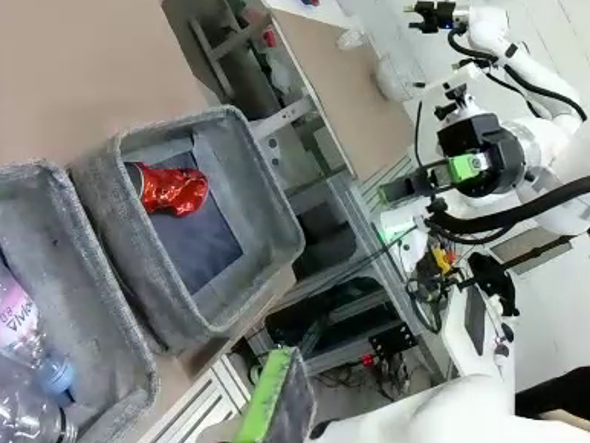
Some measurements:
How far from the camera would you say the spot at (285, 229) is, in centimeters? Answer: It's 75.3 cm away.
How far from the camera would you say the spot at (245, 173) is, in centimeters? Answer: It's 75.2 cm away.
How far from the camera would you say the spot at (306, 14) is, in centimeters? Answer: It's 179.2 cm away.
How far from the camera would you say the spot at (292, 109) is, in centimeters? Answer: It's 172.9 cm away.
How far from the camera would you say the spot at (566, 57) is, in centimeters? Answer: It's 249.9 cm away.
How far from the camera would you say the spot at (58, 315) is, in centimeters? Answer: It's 45.1 cm away.
